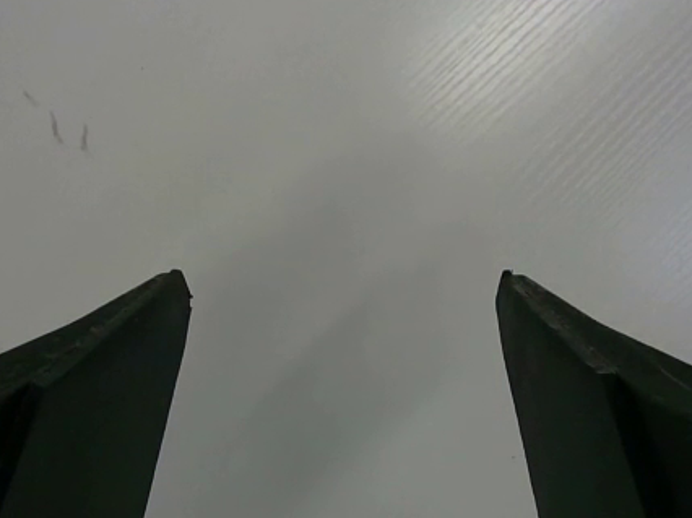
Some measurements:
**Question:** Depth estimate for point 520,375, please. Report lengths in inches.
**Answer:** Its depth is about 5.2 inches.

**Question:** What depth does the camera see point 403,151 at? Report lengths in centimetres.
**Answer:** The camera is 32.5 centimetres from point 403,151.

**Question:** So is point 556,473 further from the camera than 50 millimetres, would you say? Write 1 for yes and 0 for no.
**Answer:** 1

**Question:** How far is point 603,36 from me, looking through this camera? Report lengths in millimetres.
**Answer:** 304 millimetres.

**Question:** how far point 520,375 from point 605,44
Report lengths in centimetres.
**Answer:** Best guess: 23.6 centimetres.

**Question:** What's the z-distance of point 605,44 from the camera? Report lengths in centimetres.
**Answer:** That's 30.5 centimetres.

